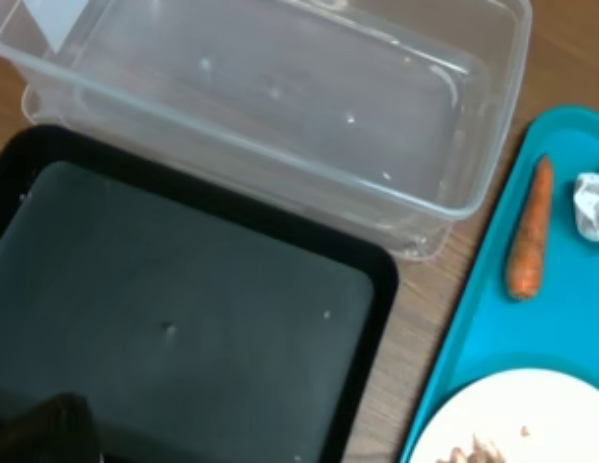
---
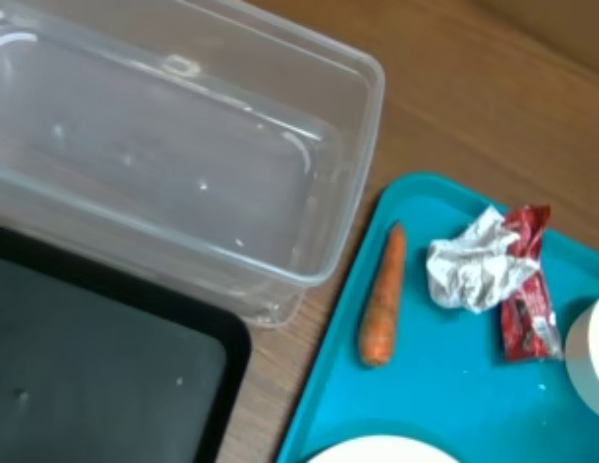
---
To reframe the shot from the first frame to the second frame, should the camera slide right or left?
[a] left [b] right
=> b
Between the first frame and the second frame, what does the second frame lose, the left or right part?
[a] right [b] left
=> b
